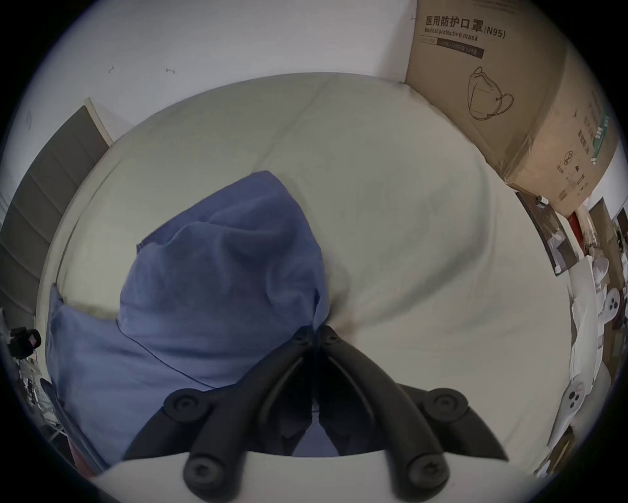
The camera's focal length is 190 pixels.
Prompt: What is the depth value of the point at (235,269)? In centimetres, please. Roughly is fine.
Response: Around 12 cm

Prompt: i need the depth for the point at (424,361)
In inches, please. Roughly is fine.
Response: Around 4 in

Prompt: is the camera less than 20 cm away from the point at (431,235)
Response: Yes

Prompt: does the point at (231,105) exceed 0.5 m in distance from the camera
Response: No

